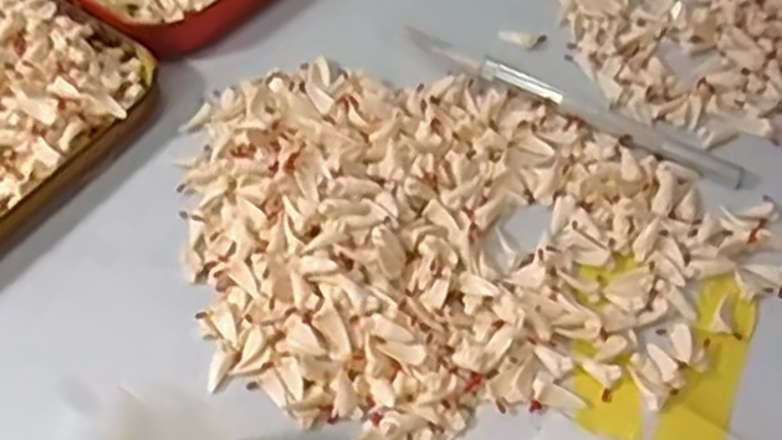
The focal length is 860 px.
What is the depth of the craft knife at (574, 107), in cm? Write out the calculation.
Edges: (408, 35), (748, 182)
Physical size parallel to the image plane ~ 13.8 cm
Apparent size = sqrt((748 - 408)**2 + (182 - 35)**2) = 370 px
Distance = focal length * physical size / apparent size = 860 * 13.8 / 370 = 32.1 cm
